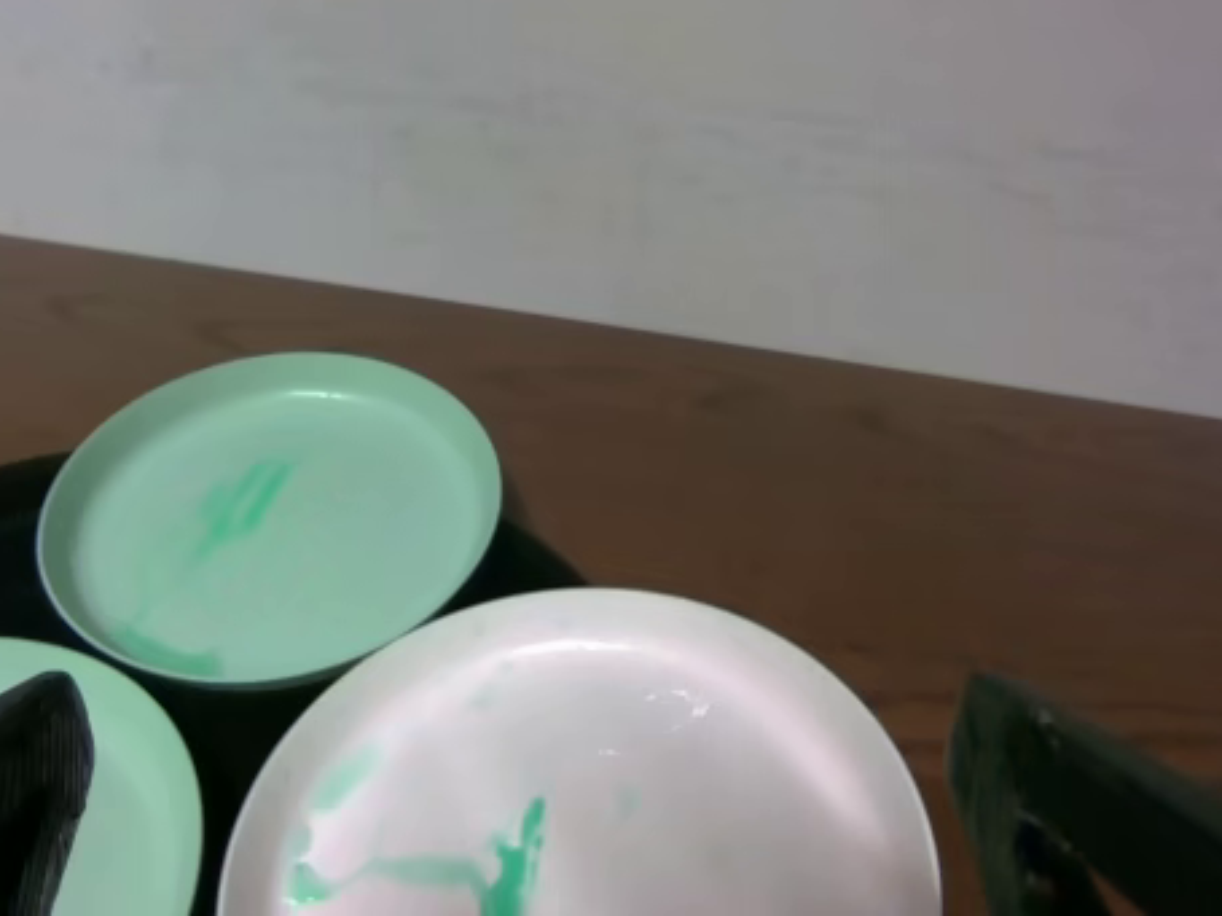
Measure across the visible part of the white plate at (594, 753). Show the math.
Real span ≈ 18.7 cm
Edges: (275, 753), (898, 753)
Span in the image = 898 - 275 = 623 px
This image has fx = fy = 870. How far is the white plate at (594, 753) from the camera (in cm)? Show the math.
Distance = focal length × real span / span in the image = 870 × 18.7 / 623 = 26.1 cm
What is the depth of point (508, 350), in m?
0.570
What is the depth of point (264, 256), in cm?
65.1
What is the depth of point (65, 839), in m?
0.092
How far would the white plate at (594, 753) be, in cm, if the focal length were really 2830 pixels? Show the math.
Distance = focal length × real span / span in the image = 2830 × 18.7 / 623 = 84.9 cm
